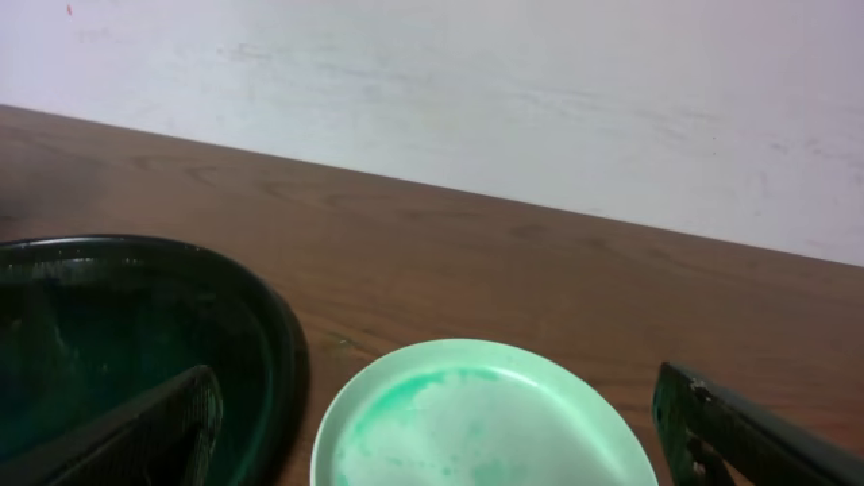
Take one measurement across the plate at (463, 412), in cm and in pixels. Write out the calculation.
Physical size ~ 18.2 cm
Opposite edges: (327, 412), (616, 412)
Size in the image = 616 - 327 = 289 px
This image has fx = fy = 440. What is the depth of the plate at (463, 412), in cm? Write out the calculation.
Depth = focal length * physical size / size in the image = 440 * 18.2 / 289 = 27.7 cm
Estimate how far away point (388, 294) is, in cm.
40.2
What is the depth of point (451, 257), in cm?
46.9
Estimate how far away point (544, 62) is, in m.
0.52
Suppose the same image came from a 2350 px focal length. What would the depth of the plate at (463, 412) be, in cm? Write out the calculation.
Depth = focal length * physical size / size in the image = 2350 * 18.2 / 289 = 148.0 cm
